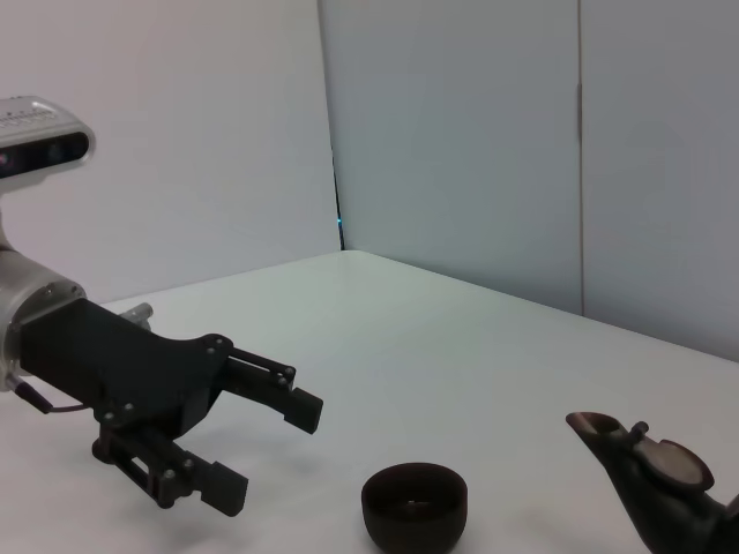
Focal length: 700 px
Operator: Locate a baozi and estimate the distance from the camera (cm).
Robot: Can't see any baozi.
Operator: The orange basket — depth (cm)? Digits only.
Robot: Not in frame.
Operator: Can you see the teacup? (yes/no)
Robot: Yes.
